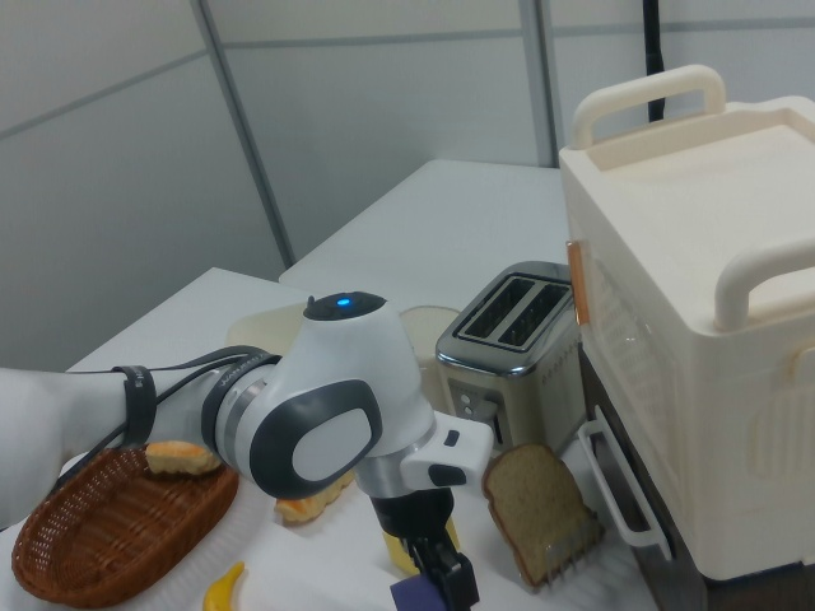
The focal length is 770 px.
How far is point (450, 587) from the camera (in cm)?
69.4
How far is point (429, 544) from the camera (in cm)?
70.8
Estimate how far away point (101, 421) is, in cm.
59.9
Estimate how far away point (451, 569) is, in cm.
69.2
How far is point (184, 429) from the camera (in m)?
0.658
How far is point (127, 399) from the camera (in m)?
0.614
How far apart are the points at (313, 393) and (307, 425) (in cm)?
2.7
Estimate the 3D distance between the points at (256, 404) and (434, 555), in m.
0.237
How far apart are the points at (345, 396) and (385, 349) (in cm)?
5.2
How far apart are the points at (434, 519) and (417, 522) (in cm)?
1.7
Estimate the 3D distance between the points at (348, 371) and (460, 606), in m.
0.266
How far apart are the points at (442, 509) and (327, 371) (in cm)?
19.3
